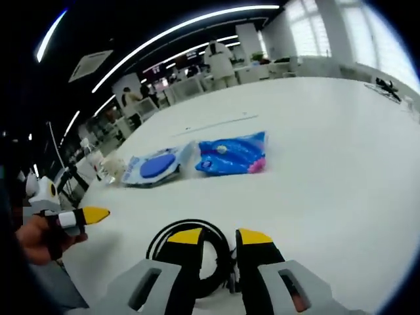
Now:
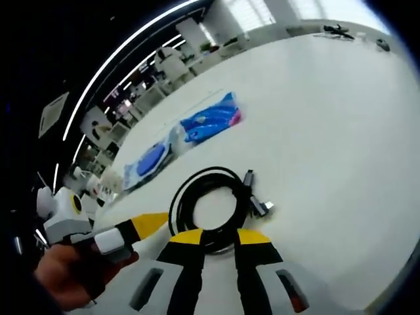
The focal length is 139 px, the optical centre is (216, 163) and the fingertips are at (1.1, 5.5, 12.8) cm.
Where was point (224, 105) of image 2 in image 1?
[251, 143]
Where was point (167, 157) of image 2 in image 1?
[172, 174]
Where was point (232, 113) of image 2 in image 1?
[256, 158]
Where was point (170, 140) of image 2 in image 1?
[180, 159]
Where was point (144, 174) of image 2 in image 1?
[145, 178]
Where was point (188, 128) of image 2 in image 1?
[204, 152]
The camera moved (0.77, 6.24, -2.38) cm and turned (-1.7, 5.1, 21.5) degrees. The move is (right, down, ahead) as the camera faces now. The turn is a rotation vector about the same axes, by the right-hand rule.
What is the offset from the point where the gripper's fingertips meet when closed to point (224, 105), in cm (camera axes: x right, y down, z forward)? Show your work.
Match in image 1: (251, 143)
Lens distortion: too large to triangulate
Depth ≈ 27.3 cm
Right of the camera ≈ 1.5 cm
Down from the camera ≈ -12.3 cm
Offset = (right, down, depth) - fingertips = (1.5, -12.3, 27.3) - (1.1, 5.5, 12.8) = (0.4, -17.8, 14.5) cm
Is that point where the fingertips would close? no
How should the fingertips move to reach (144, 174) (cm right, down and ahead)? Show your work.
Match in image 1: (145, 178)
Lens distortion: too large to triangulate
Depth ≈ 31.2 cm
Right of the camera ≈ -18.1 cm
Down from the camera ≈ 2.7 cm
Offset = (right, down, depth) - fingertips = (-18.1, 2.7, 31.2) - (1.1, 5.5, 12.8) = (-19.2, -2.8, 18.4) cm
Is that point where the fingertips would close? no
